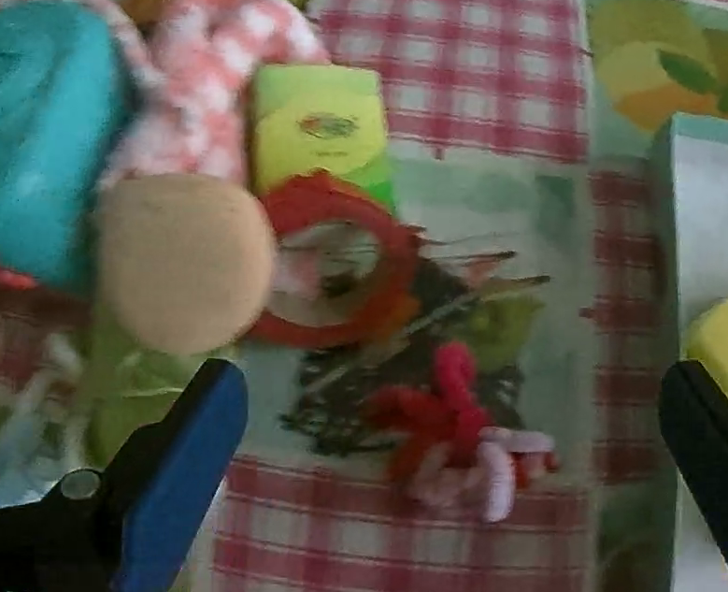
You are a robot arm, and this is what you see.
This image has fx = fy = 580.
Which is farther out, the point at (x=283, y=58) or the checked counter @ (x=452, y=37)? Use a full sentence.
When the point at (x=283, y=58) and the checked counter @ (x=452, y=37) are compared by camera distance, the farther is the checked counter @ (x=452, y=37).

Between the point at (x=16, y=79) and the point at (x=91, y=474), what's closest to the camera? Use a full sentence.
Looking at the point at (x=16, y=79) and the point at (x=91, y=474), what sits nearer the lens is the point at (x=91, y=474).

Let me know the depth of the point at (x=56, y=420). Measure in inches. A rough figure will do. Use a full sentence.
Seen from the camera, the point at (x=56, y=420) lies at a depth of 8 inches.

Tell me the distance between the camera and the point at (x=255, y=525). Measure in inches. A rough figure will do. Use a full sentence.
From the lens, the point at (x=255, y=525) is about 7 inches away.

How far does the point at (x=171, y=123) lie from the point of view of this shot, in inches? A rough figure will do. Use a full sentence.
Looking through the camera, the point at (x=171, y=123) is about 6 inches away.

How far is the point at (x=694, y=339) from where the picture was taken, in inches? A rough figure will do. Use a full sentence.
In camera coordinates, the point at (x=694, y=339) has a depth of 6 inches.

